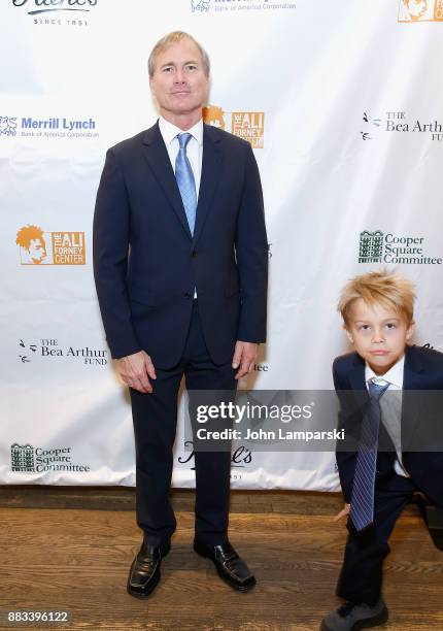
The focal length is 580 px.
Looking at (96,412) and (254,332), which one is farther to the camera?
(96,412)

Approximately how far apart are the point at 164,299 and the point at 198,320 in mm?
124

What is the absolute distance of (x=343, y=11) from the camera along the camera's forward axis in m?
2.08

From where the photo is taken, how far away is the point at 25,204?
7.41 ft

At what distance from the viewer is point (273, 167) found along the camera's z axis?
7.29 ft

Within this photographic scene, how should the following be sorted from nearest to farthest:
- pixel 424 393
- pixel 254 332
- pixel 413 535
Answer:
pixel 424 393
pixel 254 332
pixel 413 535

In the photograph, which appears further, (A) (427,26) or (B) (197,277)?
(A) (427,26)

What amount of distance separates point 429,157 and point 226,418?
123 cm

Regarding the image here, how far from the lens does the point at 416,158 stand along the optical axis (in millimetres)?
2197

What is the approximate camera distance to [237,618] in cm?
180

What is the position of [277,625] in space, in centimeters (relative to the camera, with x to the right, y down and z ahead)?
(17, 94, 178)

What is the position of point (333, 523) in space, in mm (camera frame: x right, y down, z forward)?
(441, 818, 2301)

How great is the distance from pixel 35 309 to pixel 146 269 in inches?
31.3

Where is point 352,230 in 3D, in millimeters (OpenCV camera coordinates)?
(509, -330, 2264)

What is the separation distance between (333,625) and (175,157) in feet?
4.86

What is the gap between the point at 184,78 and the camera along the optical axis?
1702mm

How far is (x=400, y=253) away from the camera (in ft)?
7.49

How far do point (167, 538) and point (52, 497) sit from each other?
0.72 m

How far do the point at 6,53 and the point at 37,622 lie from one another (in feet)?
6.34

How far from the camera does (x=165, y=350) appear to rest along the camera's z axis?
181 cm

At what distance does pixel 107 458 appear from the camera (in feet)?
8.27

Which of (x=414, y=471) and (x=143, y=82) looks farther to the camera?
(x=143, y=82)

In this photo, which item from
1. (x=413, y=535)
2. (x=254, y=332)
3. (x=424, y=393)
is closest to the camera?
(x=424, y=393)
